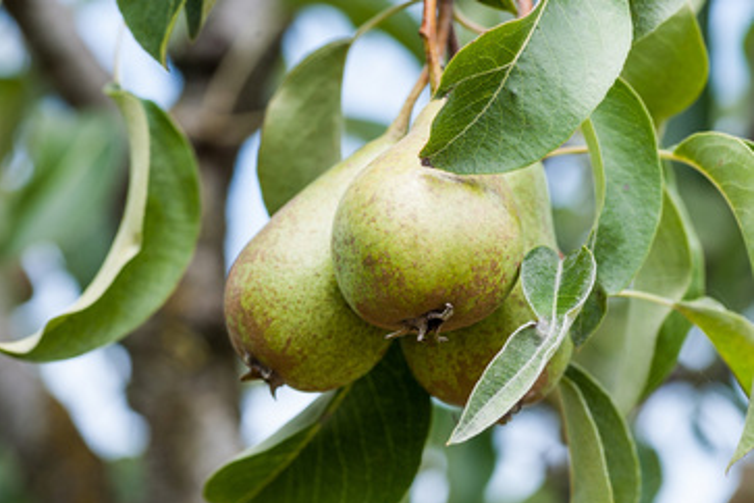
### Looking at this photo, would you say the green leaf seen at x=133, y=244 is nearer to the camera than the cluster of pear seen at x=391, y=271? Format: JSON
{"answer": false}

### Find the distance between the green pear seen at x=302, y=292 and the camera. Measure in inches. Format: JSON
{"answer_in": 22.0}

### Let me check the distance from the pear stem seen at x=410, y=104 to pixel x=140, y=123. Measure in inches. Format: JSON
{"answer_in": 3.9}

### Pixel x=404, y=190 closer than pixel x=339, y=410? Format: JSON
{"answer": true}

